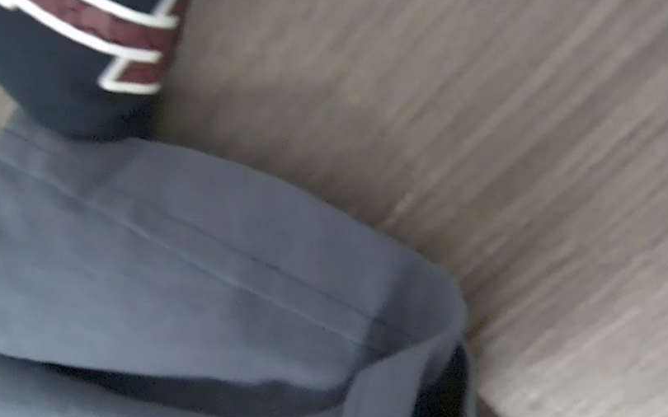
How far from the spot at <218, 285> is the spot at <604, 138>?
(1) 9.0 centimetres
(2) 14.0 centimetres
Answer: 1
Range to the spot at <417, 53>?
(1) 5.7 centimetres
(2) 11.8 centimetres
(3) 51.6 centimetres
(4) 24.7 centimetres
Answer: 2
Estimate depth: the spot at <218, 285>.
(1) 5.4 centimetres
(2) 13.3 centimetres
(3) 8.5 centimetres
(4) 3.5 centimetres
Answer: 2
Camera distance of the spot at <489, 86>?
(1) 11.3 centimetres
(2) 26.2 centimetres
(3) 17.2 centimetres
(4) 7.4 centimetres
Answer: 1
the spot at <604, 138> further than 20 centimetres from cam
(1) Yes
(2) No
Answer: 2
